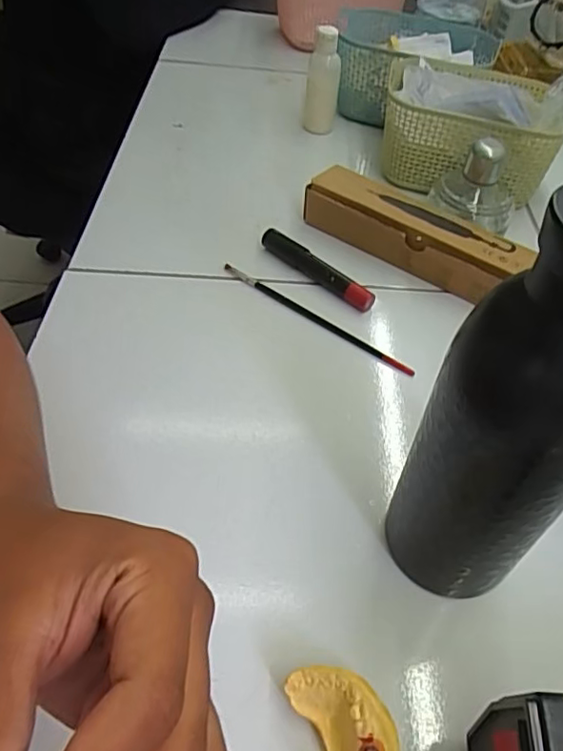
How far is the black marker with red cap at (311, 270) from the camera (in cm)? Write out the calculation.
Opposite edges: (262, 234), (371, 307)
True size across the view ≈ 10.4 cm
Apparent size = sqrt((371 - 262)^2 + (307 - 234)^2) = 131 px
Focal length ≈ 560 px
Distance from the camera = focal length * true size / apparent size = 560 * 10.4 / 131 = 44.5 cm
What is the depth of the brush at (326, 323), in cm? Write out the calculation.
Opposite edges: (224, 266), (414, 376)
True size across the view ≈ 16.5 cm
Apparent size = sqrt((414 - 224)^2 + (376 - 266)^2) = 220 px
Distance from the camera = focal length * true size / apparent size = 560 * 16.5 / 220 = 42.0 cm
